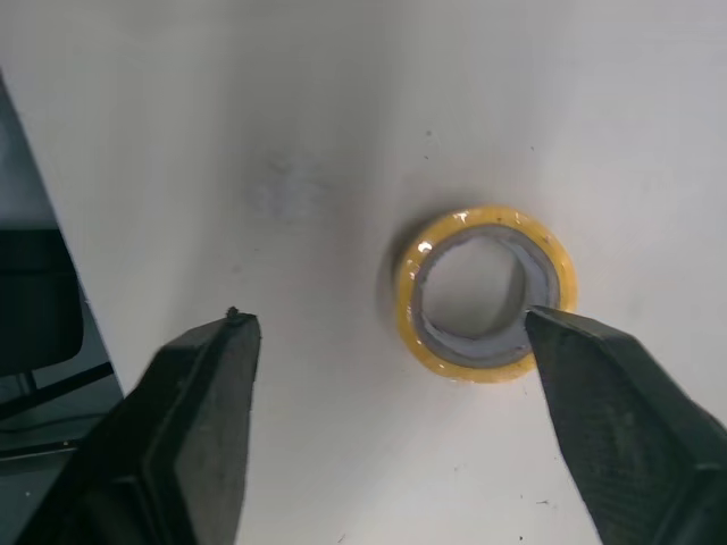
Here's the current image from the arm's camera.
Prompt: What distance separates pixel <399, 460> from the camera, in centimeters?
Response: 13.3 cm.

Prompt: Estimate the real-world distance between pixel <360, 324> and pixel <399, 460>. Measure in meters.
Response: 0.043 m.

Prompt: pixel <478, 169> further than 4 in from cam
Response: Yes.

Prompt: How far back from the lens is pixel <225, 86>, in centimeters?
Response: 12.4 cm.

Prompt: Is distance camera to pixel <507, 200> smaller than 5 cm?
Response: No.

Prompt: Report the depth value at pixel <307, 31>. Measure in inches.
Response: 4.7 in.

